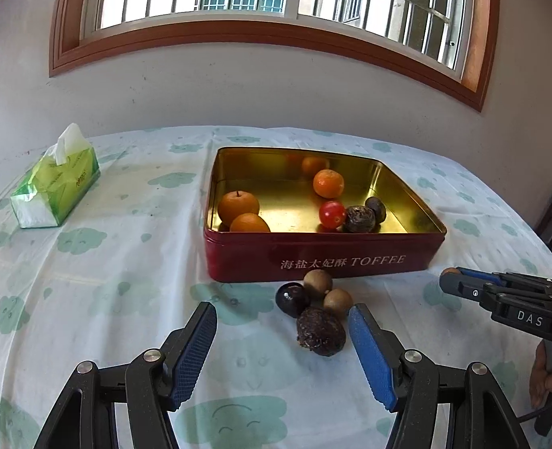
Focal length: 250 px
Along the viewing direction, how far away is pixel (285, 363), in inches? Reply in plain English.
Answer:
Along the camera's viewing axis, pixel (285, 363) is 5.8 in out.
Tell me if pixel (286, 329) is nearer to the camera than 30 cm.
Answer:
Yes
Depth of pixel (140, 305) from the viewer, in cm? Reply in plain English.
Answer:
The range from the camera to pixel (140, 305) is 16.4 cm.
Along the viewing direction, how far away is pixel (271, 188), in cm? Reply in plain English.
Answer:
Seen from the camera, pixel (271, 188) lies at a depth of 32.5 cm.
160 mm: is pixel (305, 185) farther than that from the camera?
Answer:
Yes
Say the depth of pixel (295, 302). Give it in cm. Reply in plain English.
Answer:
Along the camera's viewing axis, pixel (295, 302) is 16.8 cm out.
